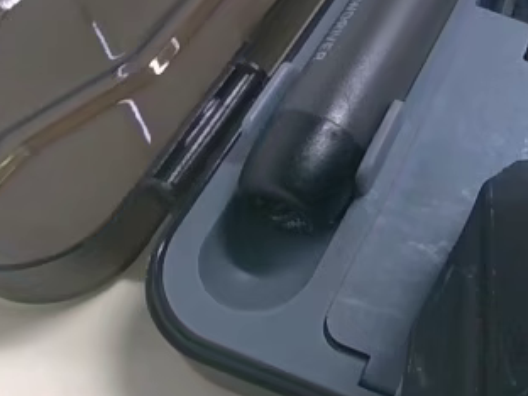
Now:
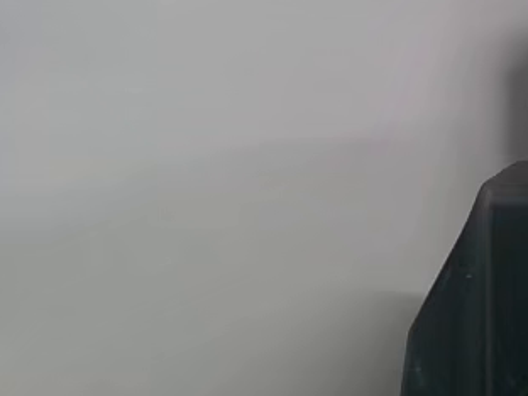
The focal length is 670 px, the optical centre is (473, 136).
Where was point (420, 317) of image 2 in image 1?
on the gripper
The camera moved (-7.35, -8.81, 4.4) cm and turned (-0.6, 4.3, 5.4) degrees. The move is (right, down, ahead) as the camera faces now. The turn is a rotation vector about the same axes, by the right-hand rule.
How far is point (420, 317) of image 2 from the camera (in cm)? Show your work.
In image 1: it moves with the camera, so can't triangulate
Depth ≈ 6.7 cm
